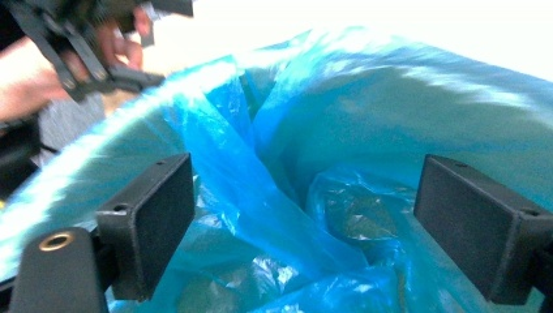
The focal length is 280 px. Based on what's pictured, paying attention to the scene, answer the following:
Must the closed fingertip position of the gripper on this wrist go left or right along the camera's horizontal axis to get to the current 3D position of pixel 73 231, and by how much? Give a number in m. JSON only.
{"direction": "left", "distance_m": 0.054}

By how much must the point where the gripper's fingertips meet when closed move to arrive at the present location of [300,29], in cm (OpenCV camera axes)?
(2.3, -17.3, 25.8)

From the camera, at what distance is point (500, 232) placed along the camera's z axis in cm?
6.5

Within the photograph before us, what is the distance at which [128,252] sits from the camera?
0.07m

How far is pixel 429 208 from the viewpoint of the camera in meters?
0.09

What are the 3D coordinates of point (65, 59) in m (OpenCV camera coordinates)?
(-0.174, -0.080, 0.232)

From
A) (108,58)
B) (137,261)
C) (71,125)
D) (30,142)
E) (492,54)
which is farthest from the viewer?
(71,125)

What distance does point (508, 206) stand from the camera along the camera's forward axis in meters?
0.06

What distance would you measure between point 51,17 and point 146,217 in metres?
0.24

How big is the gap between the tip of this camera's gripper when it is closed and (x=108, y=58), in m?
0.24

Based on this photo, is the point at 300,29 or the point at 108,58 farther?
the point at 300,29

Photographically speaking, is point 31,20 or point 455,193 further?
point 31,20

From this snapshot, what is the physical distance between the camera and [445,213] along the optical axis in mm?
84

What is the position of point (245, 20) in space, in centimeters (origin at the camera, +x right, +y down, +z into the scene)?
(-4.2, -19.0, 39.5)

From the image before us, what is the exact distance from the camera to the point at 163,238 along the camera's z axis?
0.08m

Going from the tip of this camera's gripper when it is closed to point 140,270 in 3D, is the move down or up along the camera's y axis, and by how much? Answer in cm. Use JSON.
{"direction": "down", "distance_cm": 2.0}

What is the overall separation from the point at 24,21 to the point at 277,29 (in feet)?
0.86

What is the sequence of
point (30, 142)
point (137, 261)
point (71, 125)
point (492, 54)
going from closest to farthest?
1. point (137, 261)
2. point (492, 54)
3. point (30, 142)
4. point (71, 125)

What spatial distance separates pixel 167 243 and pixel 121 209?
21 mm

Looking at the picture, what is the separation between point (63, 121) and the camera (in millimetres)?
1250

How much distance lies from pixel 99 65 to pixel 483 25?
0.40 m

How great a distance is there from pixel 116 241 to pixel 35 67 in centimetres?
27.2

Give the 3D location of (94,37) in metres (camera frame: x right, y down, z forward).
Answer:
(-0.163, -0.107, 0.252)

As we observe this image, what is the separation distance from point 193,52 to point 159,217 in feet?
1.19

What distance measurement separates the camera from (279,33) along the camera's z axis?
37.5 cm

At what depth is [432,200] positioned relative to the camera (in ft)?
0.30

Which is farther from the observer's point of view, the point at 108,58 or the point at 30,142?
the point at 30,142
